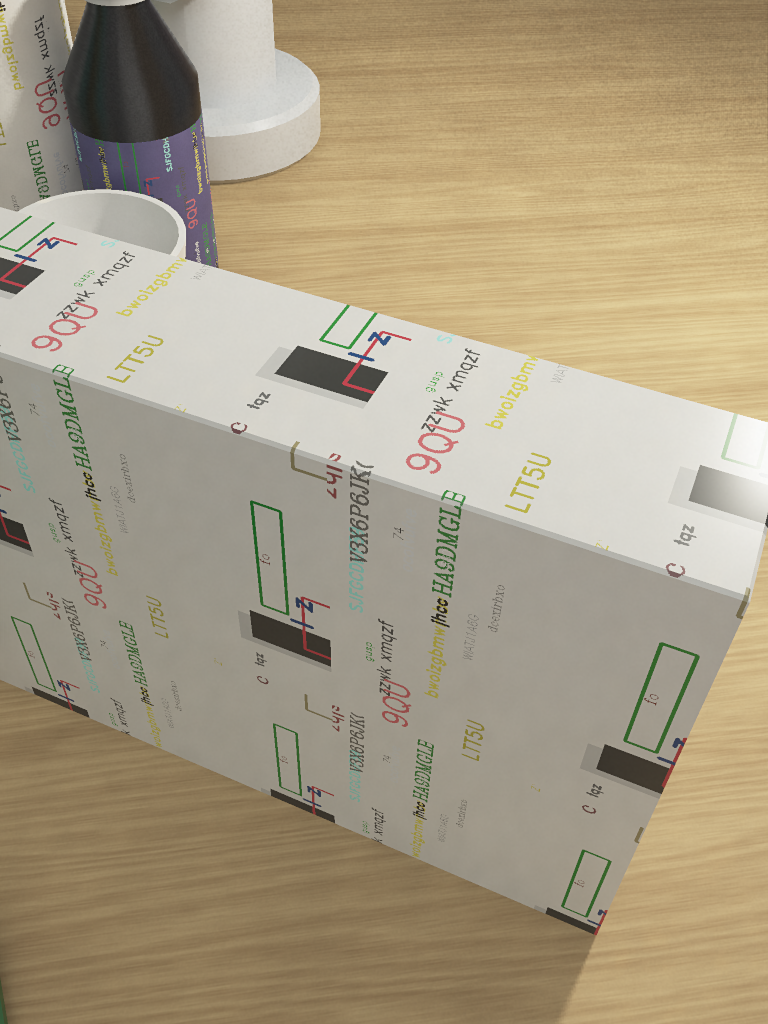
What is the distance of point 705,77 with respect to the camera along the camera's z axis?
0.721 metres

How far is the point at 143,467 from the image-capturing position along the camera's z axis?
236 mm

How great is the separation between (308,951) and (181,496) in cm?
14.8

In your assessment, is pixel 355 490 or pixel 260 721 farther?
pixel 260 721

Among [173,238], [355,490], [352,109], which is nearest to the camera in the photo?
[355,490]

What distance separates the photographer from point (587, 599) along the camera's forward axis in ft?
0.668

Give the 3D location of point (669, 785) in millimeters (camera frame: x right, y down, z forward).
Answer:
(95, 91, 338)

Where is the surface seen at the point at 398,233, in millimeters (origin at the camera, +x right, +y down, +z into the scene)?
(8, -156, 569)

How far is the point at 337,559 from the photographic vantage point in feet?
0.752

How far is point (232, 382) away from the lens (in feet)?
0.737

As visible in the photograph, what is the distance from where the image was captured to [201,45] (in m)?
0.566

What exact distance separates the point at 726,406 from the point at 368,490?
313 mm

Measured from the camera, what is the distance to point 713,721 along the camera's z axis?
0.355 m

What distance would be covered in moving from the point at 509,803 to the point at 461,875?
54 mm

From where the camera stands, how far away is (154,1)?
0.557m

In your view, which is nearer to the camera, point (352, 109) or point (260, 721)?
point (260, 721)

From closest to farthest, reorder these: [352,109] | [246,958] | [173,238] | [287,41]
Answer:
1. [246,958]
2. [173,238]
3. [352,109]
4. [287,41]

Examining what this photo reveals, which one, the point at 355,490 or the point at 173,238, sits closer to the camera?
the point at 355,490

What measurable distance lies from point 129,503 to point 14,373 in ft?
0.133

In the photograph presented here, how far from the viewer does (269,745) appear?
306 mm

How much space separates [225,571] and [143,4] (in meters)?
0.286

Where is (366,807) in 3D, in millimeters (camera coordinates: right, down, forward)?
(-5, 90, 307)
